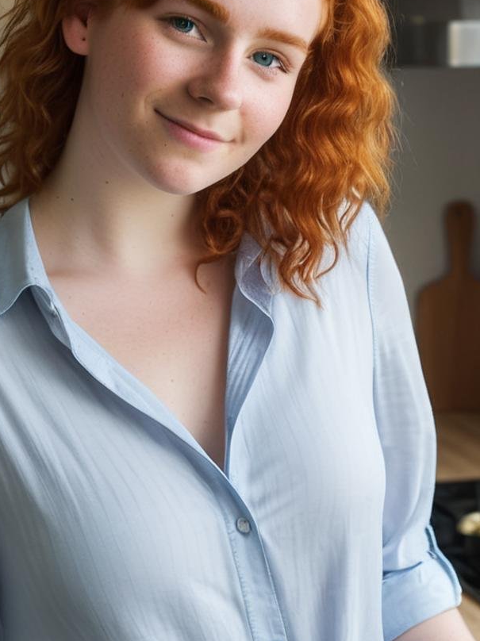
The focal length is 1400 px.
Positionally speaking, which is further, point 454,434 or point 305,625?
point 454,434

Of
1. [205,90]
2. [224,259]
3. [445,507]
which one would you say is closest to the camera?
[205,90]

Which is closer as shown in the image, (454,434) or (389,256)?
(389,256)

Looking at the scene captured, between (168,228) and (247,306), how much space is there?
0.09m

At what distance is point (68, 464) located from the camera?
3.48ft

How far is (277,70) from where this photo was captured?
107 cm

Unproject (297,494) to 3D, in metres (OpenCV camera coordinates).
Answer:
(0.05, 0.14, 1.12)

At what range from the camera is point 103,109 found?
106cm

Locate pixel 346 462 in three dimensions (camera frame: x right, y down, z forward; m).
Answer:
(0.09, 0.12, 1.14)

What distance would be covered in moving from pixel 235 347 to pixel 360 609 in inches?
9.4

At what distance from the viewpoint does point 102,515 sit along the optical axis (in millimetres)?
1059

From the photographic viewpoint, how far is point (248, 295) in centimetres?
119

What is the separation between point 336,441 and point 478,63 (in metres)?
1.22

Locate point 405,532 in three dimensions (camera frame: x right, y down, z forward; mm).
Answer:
(152, 194, 1291)

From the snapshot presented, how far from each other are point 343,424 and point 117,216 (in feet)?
0.83

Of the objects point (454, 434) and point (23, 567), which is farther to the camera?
point (454, 434)

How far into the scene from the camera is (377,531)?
3.89 ft

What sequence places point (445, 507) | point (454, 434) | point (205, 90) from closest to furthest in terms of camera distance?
point (205, 90) → point (445, 507) → point (454, 434)

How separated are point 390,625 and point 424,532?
101 millimetres

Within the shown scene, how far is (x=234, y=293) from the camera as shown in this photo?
120 cm

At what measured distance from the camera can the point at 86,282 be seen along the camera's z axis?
3.75ft

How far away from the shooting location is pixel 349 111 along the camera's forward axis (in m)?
1.23

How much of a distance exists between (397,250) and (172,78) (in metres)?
1.89
